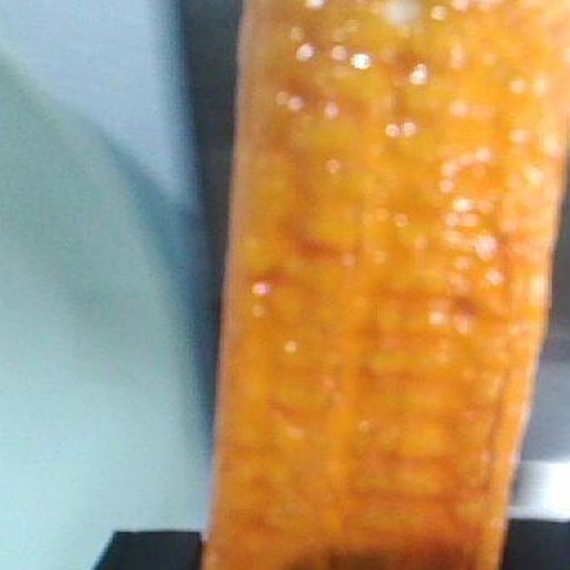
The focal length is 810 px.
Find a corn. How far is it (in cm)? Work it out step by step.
Position in the image: (383, 370)
Edges: (221, 371), (529, 394)
Size in pixels = √((529 − 221)² + (394 − 371)²) = 309 px
True size ≈ 3.4 cm
Distance from the camera = focal length × true size / size in pixels = 810 × 3.4 / 309 = 8.9 cm
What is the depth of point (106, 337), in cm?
19.0
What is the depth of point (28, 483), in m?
0.203
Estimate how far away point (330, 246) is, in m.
0.084
